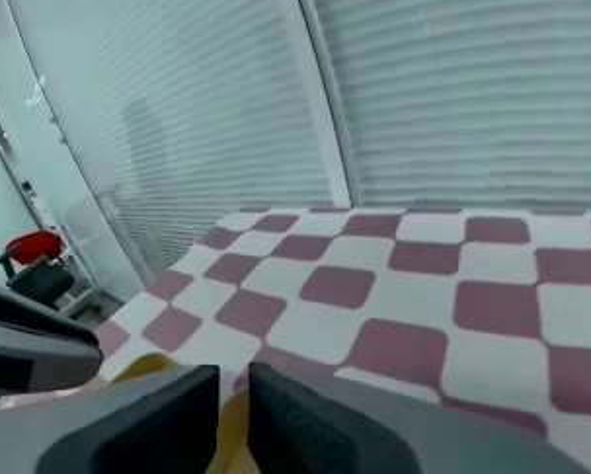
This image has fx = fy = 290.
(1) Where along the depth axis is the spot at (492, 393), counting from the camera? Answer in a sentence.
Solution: The camera is 205mm from the spot at (492, 393).
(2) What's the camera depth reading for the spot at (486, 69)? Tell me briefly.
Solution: 334mm or so.
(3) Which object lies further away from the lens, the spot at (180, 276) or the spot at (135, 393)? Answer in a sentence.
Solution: The spot at (180, 276) is the farther one.
